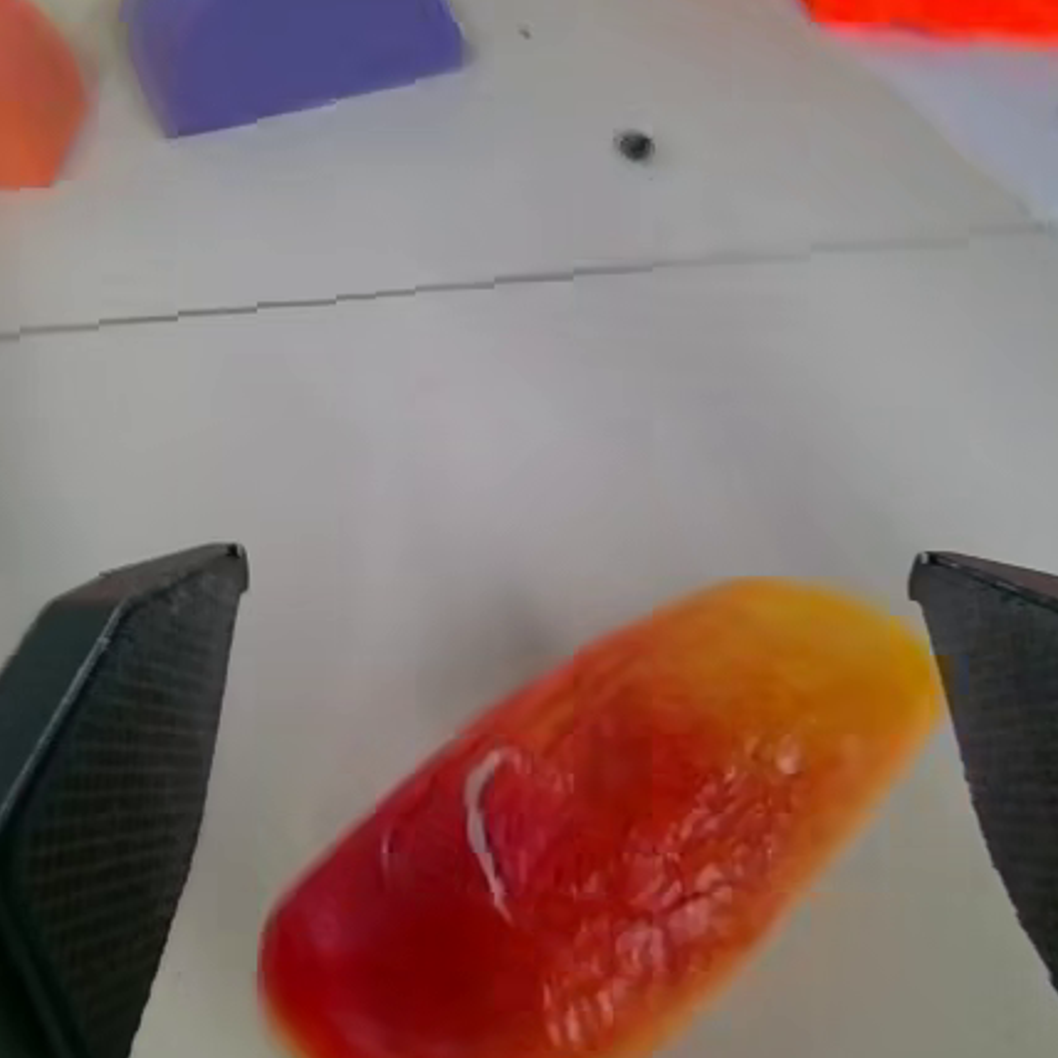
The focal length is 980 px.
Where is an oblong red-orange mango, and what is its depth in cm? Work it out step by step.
Position in the image: (480, 962)
Edge pixels: (481, 716), (723, 978)
Size in pixels = √((723 - 481)² + (978 - 716)²) = 357 px
Actual size ≈ 4.7 cm
Distance from the camera = focal length × actual size / size in pixels = 980 × 4.7 / 357 = 12.9 cm
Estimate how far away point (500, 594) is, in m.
0.19
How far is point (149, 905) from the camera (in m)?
0.07
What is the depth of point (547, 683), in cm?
14.5
